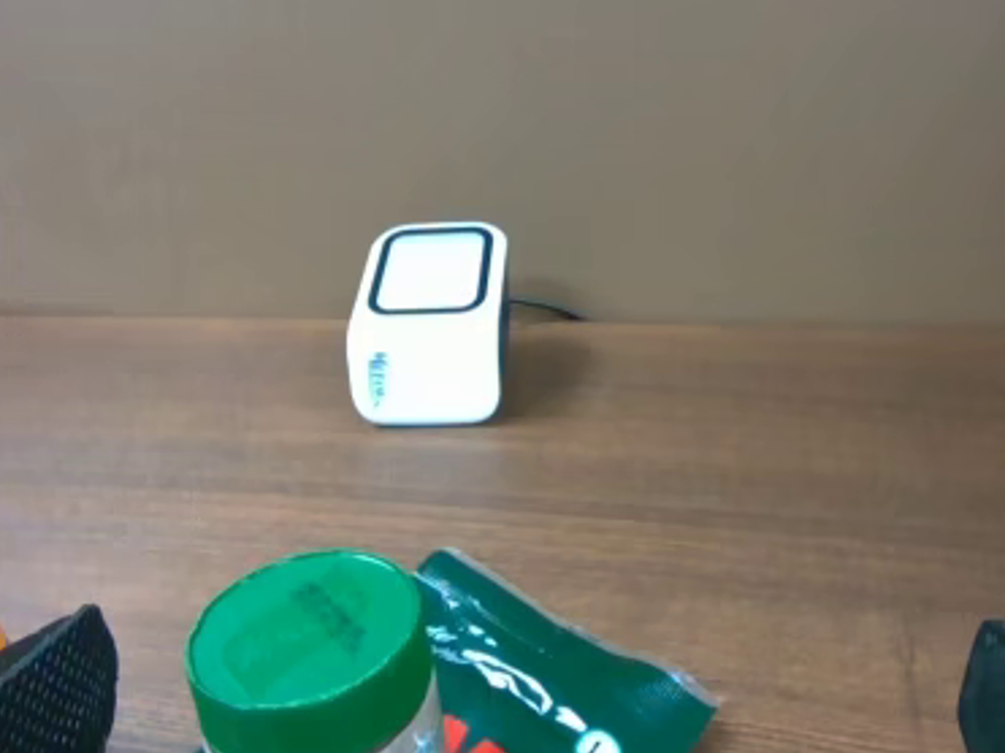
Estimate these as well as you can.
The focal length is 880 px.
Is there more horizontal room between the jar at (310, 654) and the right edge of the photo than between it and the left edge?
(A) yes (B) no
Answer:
A
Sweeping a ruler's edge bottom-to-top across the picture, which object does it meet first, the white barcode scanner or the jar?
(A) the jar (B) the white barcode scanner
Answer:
A
